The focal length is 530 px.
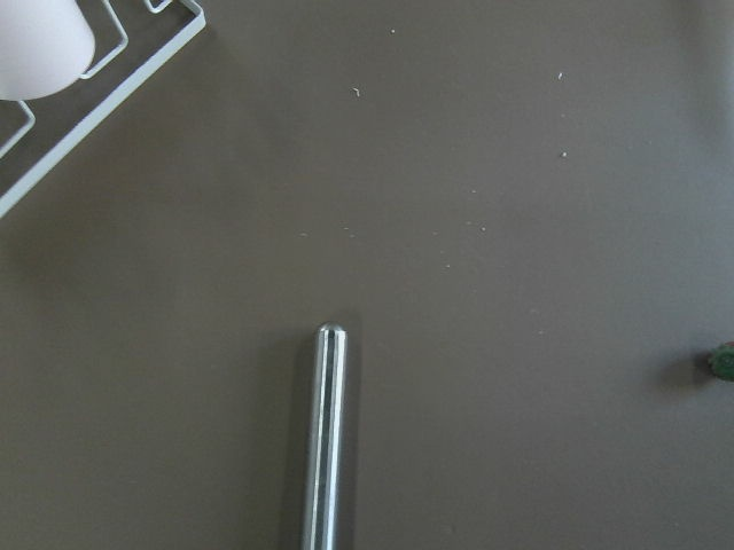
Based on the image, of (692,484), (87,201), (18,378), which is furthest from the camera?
(692,484)

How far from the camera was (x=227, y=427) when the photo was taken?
0.365 m

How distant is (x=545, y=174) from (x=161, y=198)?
0.299m

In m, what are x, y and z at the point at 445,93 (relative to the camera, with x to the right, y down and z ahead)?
(0.063, -0.150, 0.433)

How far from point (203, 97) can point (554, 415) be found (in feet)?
1.170

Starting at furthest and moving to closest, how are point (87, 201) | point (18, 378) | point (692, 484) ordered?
point (692, 484) → point (87, 201) → point (18, 378)

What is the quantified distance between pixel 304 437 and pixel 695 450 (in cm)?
30.1

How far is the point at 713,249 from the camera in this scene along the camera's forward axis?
444mm

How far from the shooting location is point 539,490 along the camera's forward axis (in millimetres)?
388

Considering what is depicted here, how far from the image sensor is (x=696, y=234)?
1.456 ft

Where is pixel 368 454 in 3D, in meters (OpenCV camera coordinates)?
(0.001, 0.124, 0.375)

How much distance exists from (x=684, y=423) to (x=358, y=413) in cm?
25.5

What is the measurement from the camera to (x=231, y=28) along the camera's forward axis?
417 millimetres

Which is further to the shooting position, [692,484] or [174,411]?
[692,484]

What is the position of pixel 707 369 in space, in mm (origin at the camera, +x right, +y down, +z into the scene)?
(271, 73, 424)

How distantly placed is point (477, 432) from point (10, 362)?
0.324 metres

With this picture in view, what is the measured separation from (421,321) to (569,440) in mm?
142

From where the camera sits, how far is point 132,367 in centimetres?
36.4

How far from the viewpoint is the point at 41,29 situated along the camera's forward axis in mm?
275

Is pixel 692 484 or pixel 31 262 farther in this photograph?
pixel 692 484

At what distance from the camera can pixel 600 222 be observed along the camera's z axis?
0.433 metres

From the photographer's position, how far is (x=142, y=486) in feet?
1.153

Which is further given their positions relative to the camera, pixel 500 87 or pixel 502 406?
pixel 500 87
